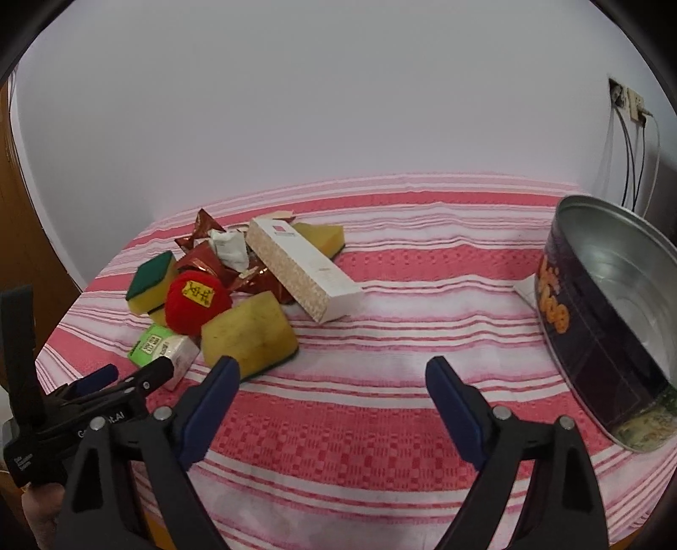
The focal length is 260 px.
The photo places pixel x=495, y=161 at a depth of 16.1in.
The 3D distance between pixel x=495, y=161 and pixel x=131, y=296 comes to 25.1in.
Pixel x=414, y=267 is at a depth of 10.1in.
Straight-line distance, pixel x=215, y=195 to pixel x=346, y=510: 28.9in.
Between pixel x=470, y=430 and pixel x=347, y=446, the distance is 3.8in.
